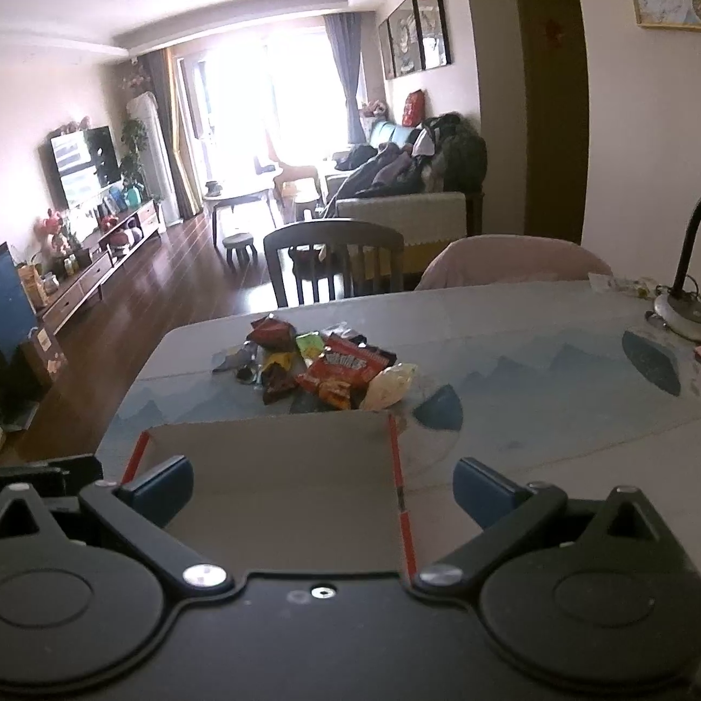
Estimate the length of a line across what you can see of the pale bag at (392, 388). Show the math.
Physical size ≈ 5.4 cm
Edges: (372, 379), (407, 396)
Size in the image = √((407 - 372)² + (396 - 379)²) = 39 px
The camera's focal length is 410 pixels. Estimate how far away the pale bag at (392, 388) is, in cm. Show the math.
Depth = focal length · physical size / size in the image = 410 · 5.4 / 39 = 56.8 cm
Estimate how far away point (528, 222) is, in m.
2.105
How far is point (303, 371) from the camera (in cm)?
64.5
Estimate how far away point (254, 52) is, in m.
3.606
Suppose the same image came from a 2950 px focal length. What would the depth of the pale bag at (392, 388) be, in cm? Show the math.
Depth = focal length · physical size / size in the image = 2950 · 5.4 / 39 = 408.5 cm
